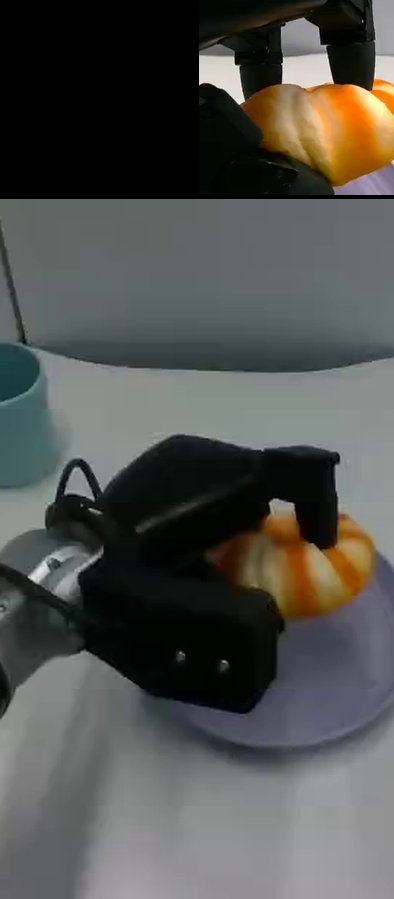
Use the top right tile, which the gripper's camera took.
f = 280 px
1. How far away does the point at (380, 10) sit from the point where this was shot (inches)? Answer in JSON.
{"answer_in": 16.6}
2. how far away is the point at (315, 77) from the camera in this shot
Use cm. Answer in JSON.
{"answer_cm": 39.5}
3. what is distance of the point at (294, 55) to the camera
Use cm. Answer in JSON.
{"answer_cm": 45.8}
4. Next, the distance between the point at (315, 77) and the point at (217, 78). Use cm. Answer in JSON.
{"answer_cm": 13.1}
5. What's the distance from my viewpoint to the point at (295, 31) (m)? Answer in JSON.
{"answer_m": 0.436}
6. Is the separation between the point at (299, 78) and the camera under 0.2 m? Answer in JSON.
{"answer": false}
